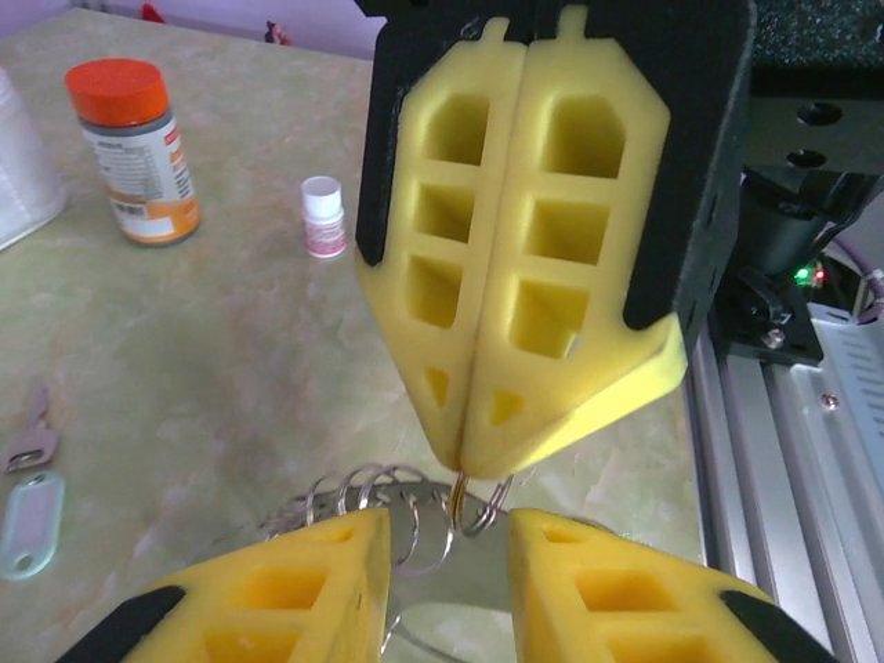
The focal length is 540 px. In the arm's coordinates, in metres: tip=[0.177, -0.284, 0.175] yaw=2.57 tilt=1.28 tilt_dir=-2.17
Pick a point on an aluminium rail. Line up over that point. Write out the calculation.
Aluminium rail: pixel (815, 456)
Spot straight below the gripper: (448, 500)
Offset right in the picture: about 0.225 m
Offset up in the picture: about 0.122 m
Picture right, in the arm's axes = (cos(yaw), sin(yaw)) = (cos(2.57), sin(2.57)) = (-0.841, 0.541)
Picture up, in the arm's axes = (-sin(yaw), cos(yaw)) = (-0.541, -0.841)
Move = offset right * picture right + offset up * picture up = 0.225 * (-0.841, 0.541) + 0.122 * (-0.541, -0.841) = (-0.255, 0.019) m
New position = tip + move = (0.177, -0.284) + (-0.255, 0.019) = (-0.078, -0.265) m
Distance to move = sqrt((-0.255)^2 + 0.019^2) = 0.256 m
Lined up to begin with (within 0.02 m)? 0.256 >= 0.02, so no
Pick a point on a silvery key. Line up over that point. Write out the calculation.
Silvery key: pixel (33, 428)
Spot straight below the gripper: (448, 500)
Offset right in the picture: about -0.200 m
Offset up in the picture: about 0.106 m
Picture right, in the arm's axes = (cos(yaw), sin(yaw)) = (cos(2.57), sin(2.57)) = (-0.841, 0.541)
Picture up, in the arm's axes = (-sin(yaw), cos(yaw)) = (-0.541, -0.841)
Move = offset right * picture right + offset up * picture up = -0.200 * (-0.841, 0.541) + 0.106 * (-0.541, -0.841) = (0.111, -0.197) m
New position = tip + move = (0.177, -0.284) + (0.111, -0.197) = (0.288, -0.481) m
Distance to move = sqrt(0.111^2 + (-0.197)^2) = 0.226 m
Lined up to begin with (within 0.02 m)? 0.226 >= 0.02, so no
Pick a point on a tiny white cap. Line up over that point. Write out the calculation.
Tiny white cap: pixel (321, 195)
Spot straight below the gripper: (448, 500)
Offset right in the picture: about -0.076 m
Offset up in the picture: about 0.265 m
Picture right, in the arm's axes = (cos(yaw), sin(yaw)) = (cos(2.57), sin(2.57)) = (-0.841, 0.541)
Picture up, in the arm's axes = (-sin(yaw), cos(yaw)) = (-0.541, -0.841)
Move = offset right * picture right + offset up * picture up = -0.076 * (-0.841, 0.541) + 0.265 * (-0.541, -0.841) = (-0.079, -0.264) m
New position = tip + move = (0.177, -0.284) + (-0.079, -0.264) = (0.098, -0.548) m
Distance to move = sqrt((-0.079)^2 + (-0.264)^2) = 0.276 m
Lined up to begin with (within 0.02 m)? 0.276 >= 0.02, so no
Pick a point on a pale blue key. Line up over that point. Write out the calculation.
Pale blue key: pixel (28, 504)
Spot straight below the gripper: (448, 500)
Offset right in the picture: about -0.182 m
Offset up in the picture: about 0.067 m
Picture right, in the arm's axes = (cos(yaw), sin(yaw)) = (cos(2.57), sin(2.57)) = (-0.841, 0.541)
Picture up, in the arm's axes = (-sin(yaw), cos(yaw)) = (-0.541, -0.841)
Move = offset right * picture right + offset up * picture up = -0.182 * (-0.841, 0.541) + 0.067 * (-0.541, -0.841) = (0.117, -0.155) m
New position = tip + move = (0.177, -0.284) + (0.117, -0.155) = (0.294, -0.439) m
Distance to move = sqrt(0.117^2 + (-0.155)^2) = 0.194 m
Lined up to begin with (within 0.02 m)? 0.194 >= 0.02, so no
